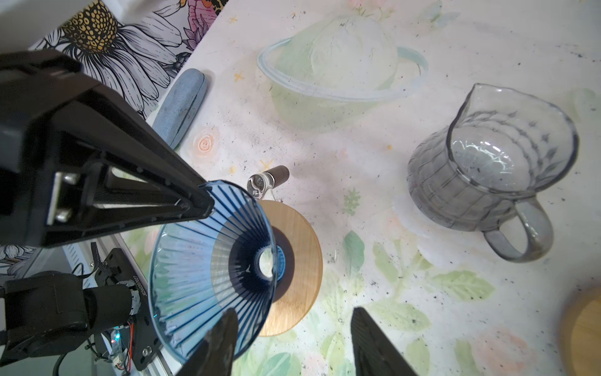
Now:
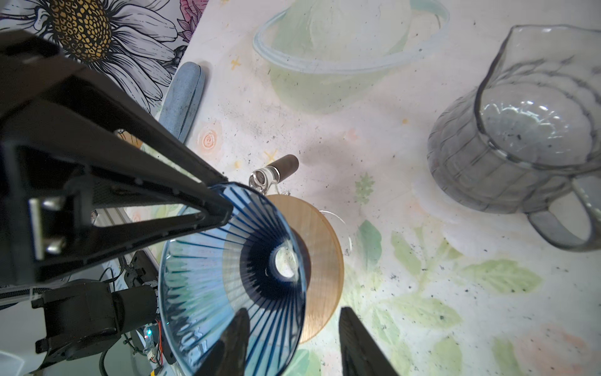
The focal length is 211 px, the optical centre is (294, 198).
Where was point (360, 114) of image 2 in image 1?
[351, 136]
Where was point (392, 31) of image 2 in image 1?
[382, 71]
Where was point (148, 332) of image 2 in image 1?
[117, 336]
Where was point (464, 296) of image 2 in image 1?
[432, 302]
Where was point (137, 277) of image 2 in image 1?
[111, 276]
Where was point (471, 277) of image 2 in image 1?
[439, 285]
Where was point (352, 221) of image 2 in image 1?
[339, 231]
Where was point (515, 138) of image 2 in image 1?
[475, 171]
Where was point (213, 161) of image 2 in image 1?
[208, 164]
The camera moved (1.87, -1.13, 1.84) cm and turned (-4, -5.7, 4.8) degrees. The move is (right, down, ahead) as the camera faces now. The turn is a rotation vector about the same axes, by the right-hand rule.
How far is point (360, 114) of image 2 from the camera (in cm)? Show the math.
Same point in image 1: (351, 136)
Lens distortion: small
Without the rotation = (351, 136) rotated by (4, 5.7, -4.8) degrees = (370, 112)
Disparity in x = 370 - 360 = 10 px
Pixels from centre = 370 - 294 = 76 px
Depth = (focal length * move right - pixels from centre * move ahead) / disparity = (211 * 1.87 - 76 * 1.84) / 10 = (394.57 - 139.84) / 10 = 254.73 / 10 = 25.5 cm
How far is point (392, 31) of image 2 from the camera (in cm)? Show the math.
Same point in image 1: (382, 71)
Lens distortion: small, but non-square pixels can throw off triangulation
Depth: about 25.7 cm
